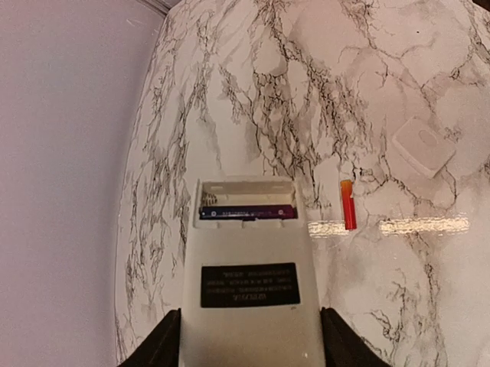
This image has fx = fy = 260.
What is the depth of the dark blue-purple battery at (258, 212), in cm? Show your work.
Actual span ≈ 4.3 cm
Opposite edges: (200, 214), (296, 212)
Span in pixels = √((296 − 200)² + (214 − 212)²) = 96 px
Distance = focal length × actual span ÷ span in pixels = 260 × 4.3 ÷ 96 = 11.6 cm
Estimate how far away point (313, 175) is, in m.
0.242
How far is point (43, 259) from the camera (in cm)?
38.4
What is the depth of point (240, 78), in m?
0.338
